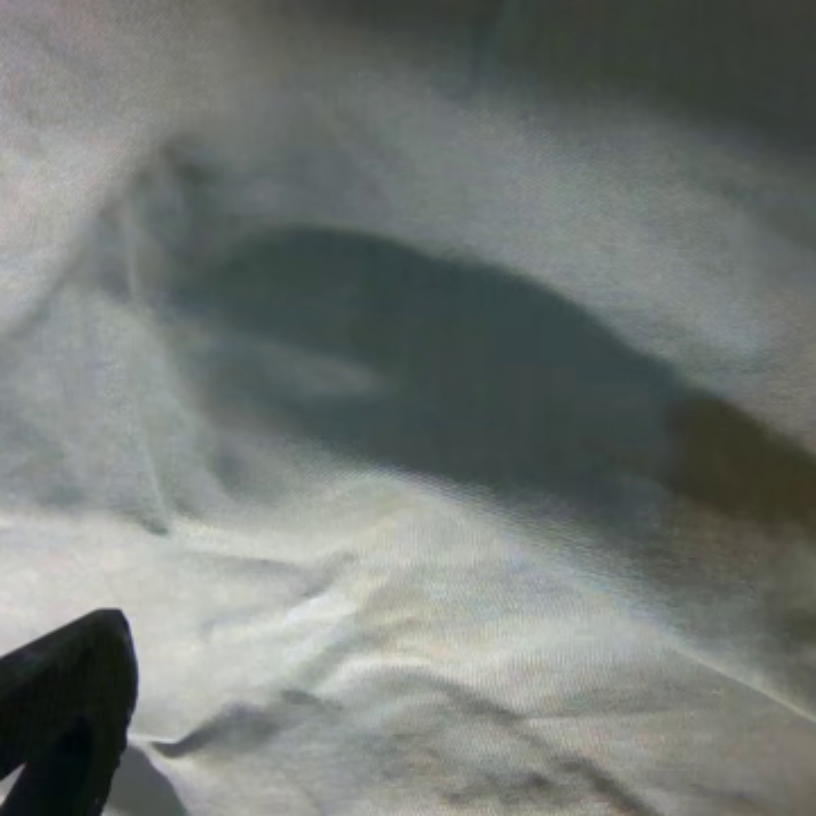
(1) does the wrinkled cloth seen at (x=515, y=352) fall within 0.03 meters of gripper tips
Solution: No
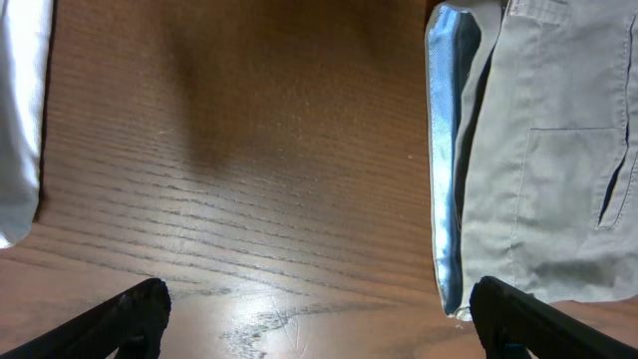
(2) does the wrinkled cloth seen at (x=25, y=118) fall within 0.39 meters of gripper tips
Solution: Yes
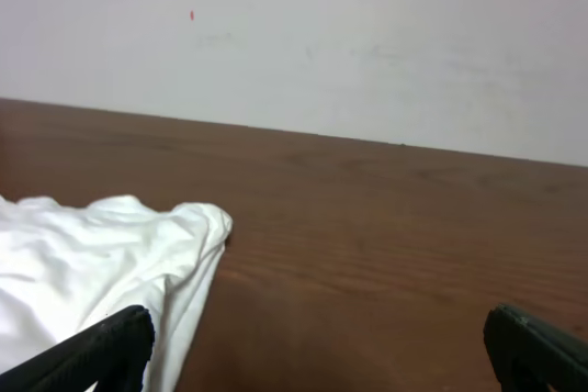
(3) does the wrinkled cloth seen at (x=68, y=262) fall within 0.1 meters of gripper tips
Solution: No
